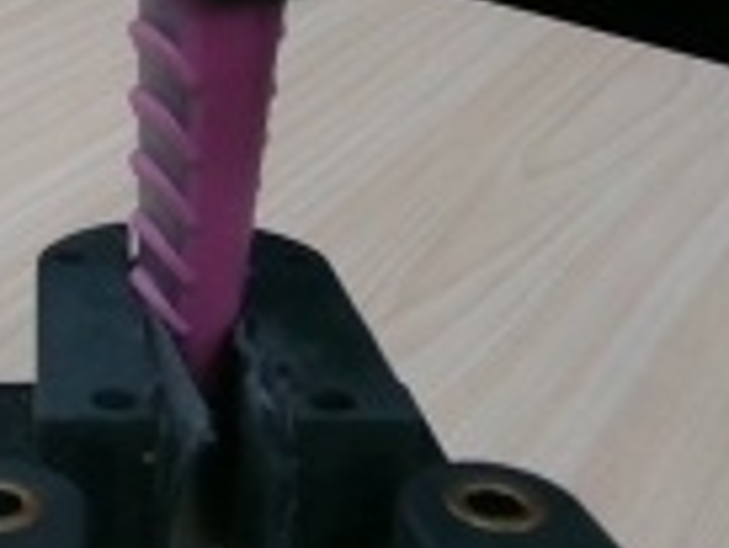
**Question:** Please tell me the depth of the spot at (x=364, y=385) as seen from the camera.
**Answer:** 84 mm

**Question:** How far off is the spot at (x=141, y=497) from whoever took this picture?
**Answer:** 77 mm

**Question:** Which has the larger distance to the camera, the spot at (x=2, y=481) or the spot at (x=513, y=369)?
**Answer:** the spot at (x=513, y=369)

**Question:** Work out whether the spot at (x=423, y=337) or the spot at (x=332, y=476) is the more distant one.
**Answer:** the spot at (x=423, y=337)

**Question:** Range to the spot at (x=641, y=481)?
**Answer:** 297 mm

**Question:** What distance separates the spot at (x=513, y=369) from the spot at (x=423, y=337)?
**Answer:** 25 mm

